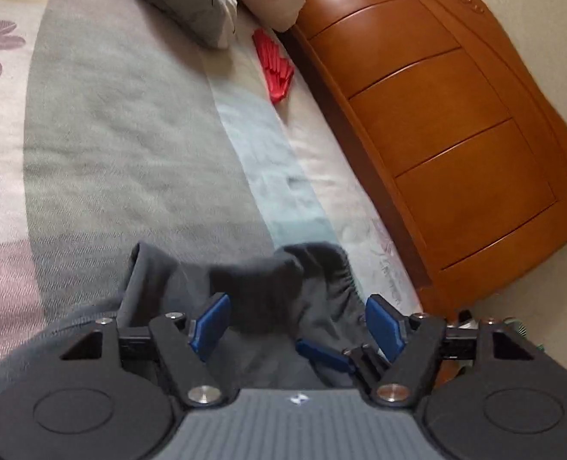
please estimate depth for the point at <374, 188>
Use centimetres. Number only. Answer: 77.0
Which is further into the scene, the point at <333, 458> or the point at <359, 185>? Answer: point at <359, 185>
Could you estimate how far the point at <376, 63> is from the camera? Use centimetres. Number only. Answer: 78.0
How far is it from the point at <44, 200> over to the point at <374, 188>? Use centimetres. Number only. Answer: 72.3
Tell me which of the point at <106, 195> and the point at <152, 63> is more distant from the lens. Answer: point at <152, 63>
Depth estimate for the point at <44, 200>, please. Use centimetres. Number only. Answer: 15.4
